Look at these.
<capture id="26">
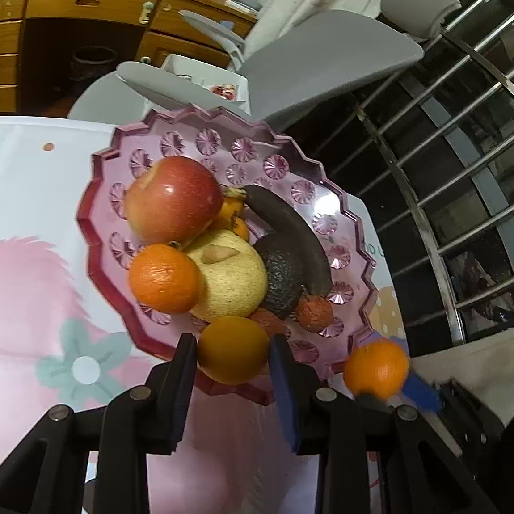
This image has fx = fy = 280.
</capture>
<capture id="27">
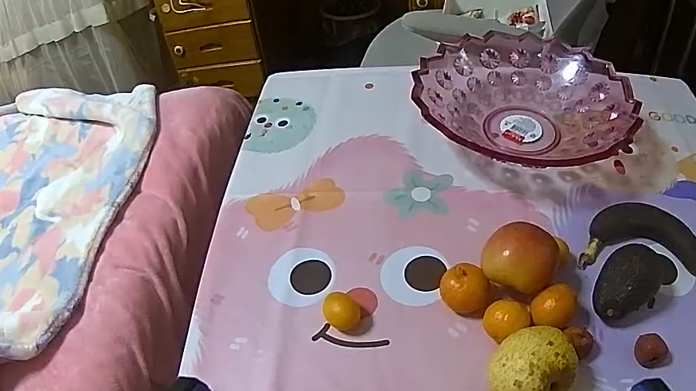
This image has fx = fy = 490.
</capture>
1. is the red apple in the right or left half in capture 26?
left
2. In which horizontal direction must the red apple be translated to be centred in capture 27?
left
